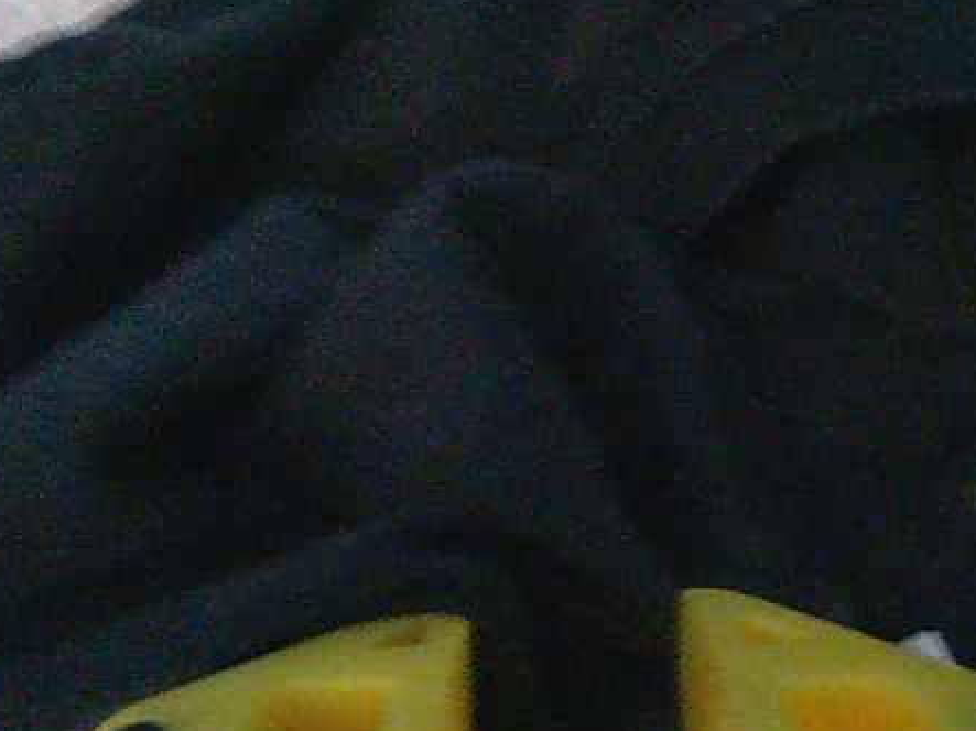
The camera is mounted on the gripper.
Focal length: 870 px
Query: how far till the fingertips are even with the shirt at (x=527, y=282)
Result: roughly 0.056 m
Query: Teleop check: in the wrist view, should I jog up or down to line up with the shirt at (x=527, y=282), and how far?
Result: up by 0.016 m
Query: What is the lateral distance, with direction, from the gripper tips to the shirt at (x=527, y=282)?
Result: left by 0.009 m
